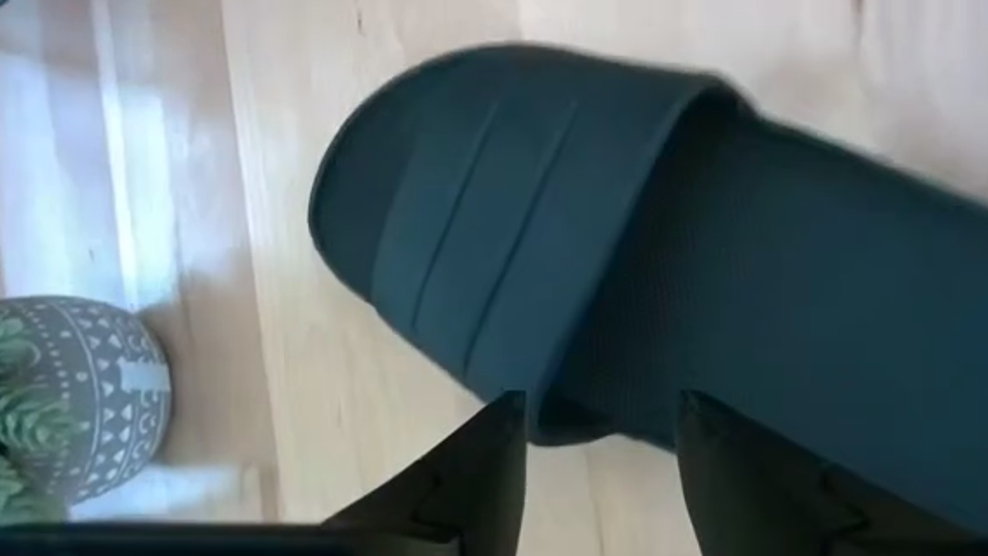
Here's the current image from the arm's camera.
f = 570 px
wrist frame vert delta from the tool axis to the textured footbed @ (823,293) (centimetres)	1.9 up
measured fingertip distance to the wide strap @ (544,124) (centimetres)	6.4
wrist-cam vertical offset from the tool axis to the black slide @ (494,190) (centimetres)	4.0 up
depth to the black slide @ (494,190) (centimetres)	12.4
left/right shift for the black slide @ (494,190) (centimetres)	2.0 left
depth reading for the textured footbed @ (823,293) (centimetres)	12.3
